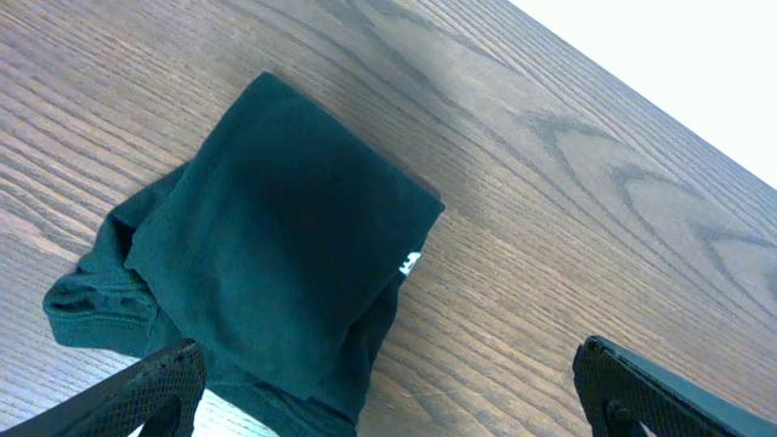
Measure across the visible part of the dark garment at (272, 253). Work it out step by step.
Real size ~ 16.9 cm
Opposite edges: (133, 196), (396, 305)
Size in the image = sqrt((396 - 133)**2 + (305 - 196)**2) = 285 px
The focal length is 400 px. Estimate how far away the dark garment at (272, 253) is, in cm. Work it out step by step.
Distance from the camera = focal length * real size / size in the image = 400 * 16.9 / 285 = 23.7 cm
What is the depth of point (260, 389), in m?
0.23
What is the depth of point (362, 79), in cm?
30.1
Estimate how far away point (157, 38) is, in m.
0.26
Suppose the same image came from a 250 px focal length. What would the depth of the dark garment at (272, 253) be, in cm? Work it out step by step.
Distance from the camera = focal length * real size / size in the image = 250 * 16.9 / 285 = 14.8 cm
